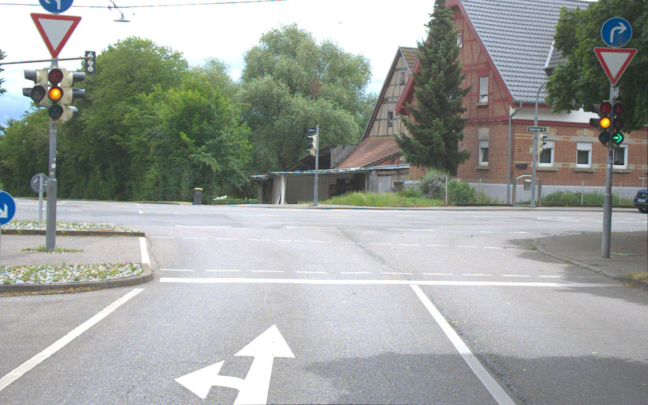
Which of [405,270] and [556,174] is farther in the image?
[556,174]

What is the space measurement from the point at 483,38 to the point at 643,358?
47334 mm

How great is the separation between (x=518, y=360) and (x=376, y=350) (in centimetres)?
122

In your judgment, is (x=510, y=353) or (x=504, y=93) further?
(x=504, y=93)

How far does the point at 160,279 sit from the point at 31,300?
232 cm

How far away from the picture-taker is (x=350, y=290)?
1489 cm

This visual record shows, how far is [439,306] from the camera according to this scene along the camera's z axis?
13.7m

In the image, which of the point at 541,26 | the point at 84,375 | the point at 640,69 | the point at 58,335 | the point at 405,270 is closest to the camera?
the point at 84,375

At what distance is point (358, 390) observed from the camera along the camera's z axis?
26.7 feet

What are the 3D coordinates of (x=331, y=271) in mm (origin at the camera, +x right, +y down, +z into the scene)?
(153, 1093, 17493)

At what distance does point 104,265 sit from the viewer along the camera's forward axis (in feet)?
52.3

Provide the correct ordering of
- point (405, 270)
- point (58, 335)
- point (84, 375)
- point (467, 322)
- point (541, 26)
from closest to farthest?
point (84, 375), point (58, 335), point (467, 322), point (405, 270), point (541, 26)

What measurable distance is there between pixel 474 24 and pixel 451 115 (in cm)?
566

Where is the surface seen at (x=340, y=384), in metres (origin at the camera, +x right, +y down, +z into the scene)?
(0.13, 1.32, 8.22)

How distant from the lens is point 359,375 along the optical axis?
876 cm

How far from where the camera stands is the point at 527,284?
17.0 m

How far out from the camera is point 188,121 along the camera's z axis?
67.8 metres

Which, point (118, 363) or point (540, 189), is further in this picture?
point (540, 189)

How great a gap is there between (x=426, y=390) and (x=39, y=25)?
12219 mm

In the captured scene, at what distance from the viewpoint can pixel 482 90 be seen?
184 ft

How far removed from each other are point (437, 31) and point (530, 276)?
36678 millimetres

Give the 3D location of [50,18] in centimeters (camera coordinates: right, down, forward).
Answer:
(-444, -292, 1890)

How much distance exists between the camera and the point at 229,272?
16578 mm
